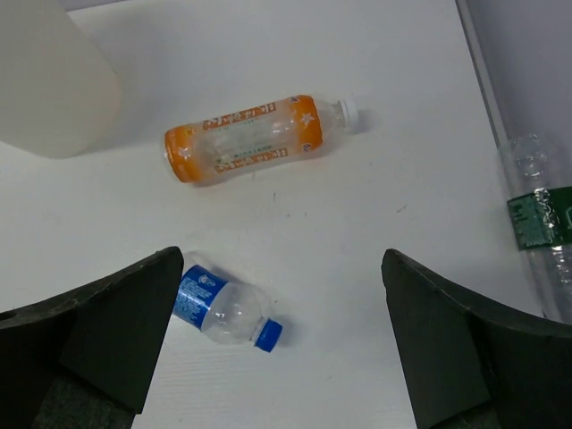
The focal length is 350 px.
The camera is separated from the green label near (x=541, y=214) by 33.7 centimetres.
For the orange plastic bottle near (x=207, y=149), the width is 6.0 centimetres.
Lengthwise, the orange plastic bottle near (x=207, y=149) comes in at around 21.2 centimetres.
